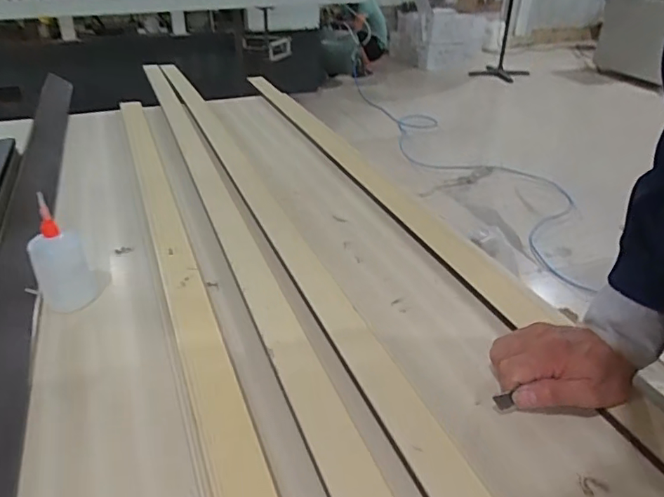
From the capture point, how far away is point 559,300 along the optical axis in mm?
2057

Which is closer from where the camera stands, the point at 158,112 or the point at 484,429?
the point at 484,429

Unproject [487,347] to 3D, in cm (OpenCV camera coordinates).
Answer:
(16.5, 10.5, 56.4)

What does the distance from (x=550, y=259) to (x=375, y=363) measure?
6.413 ft

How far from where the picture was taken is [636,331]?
0.48 m

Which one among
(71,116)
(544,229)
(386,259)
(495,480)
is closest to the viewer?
(495,480)

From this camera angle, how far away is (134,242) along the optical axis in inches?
28.29

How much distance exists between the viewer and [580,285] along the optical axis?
2112 mm

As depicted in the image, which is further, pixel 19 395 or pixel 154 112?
pixel 154 112

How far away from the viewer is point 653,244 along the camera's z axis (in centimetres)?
47.7

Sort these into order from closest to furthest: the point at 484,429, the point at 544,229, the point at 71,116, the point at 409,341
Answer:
the point at 484,429 → the point at 409,341 → the point at 71,116 → the point at 544,229

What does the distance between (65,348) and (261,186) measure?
0.43 metres

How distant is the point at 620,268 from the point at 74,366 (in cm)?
53.6

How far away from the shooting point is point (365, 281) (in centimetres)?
66.1

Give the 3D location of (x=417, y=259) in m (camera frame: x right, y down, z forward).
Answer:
(0.113, 0.014, 0.702)

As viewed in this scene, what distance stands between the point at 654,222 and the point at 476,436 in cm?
24.6

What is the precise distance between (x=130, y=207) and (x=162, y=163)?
16.6 centimetres

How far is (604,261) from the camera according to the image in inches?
89.86

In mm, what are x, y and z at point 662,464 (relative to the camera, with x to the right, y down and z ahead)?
(274, 180, 446)

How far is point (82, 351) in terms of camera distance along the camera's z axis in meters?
0.54

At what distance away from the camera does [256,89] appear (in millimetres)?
1415

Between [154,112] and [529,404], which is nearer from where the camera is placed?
[529,404]

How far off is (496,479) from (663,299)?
21.8cm
